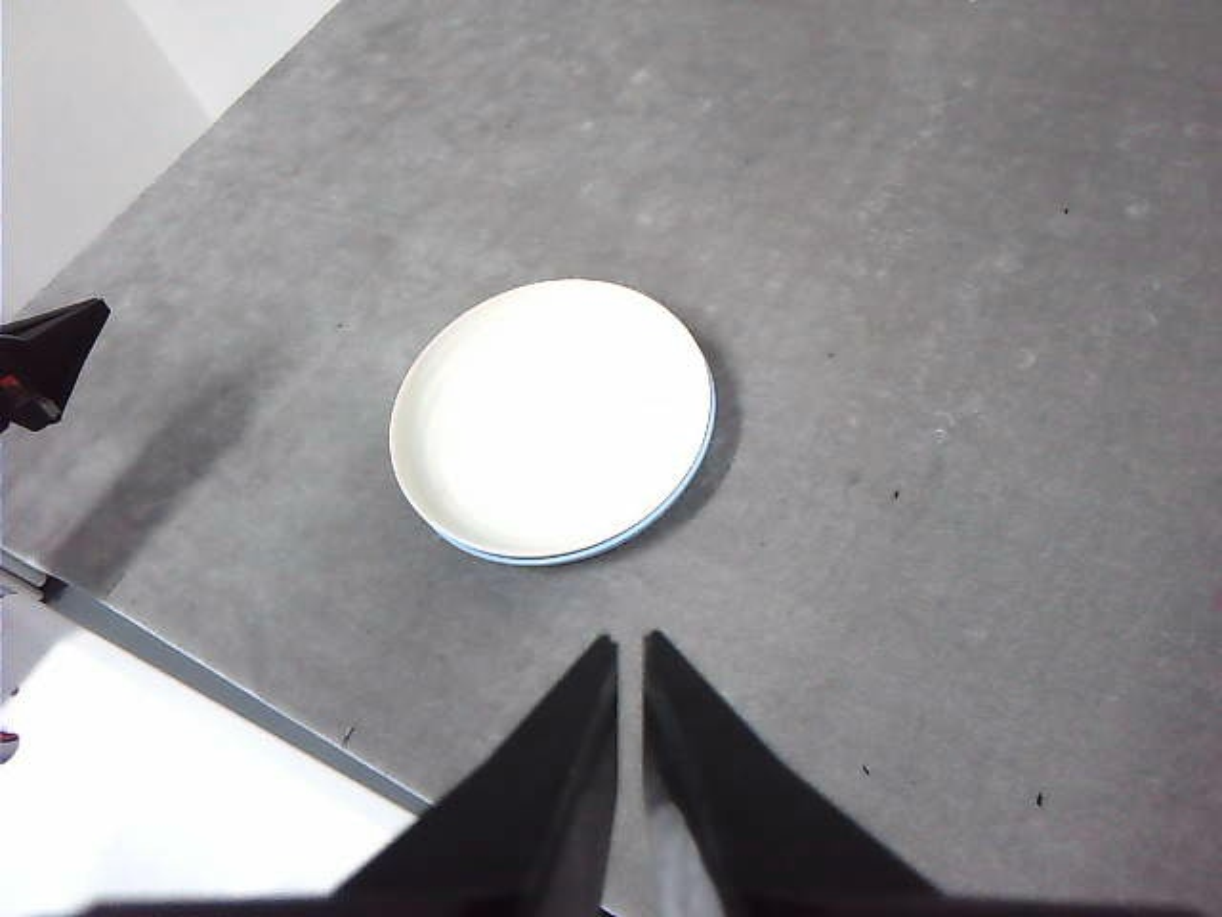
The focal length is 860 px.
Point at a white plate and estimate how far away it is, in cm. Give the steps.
Pixel: (552, 419)
Opposite edges: (406, 496), (700, 349)
Apparent size = sqrt((700 - 406)^2 + (496 - 349)^2) = 329 px
Physical size ≈ 20.3 cm
Depth = focal length * physical size / apparent size = 860 * 20.3 / 329 = 53.1 cm
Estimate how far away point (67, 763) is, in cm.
51.0
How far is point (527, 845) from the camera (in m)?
0.07
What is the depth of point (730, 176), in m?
0.65
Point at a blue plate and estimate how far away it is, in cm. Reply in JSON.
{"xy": [659, 511], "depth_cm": 48.5}
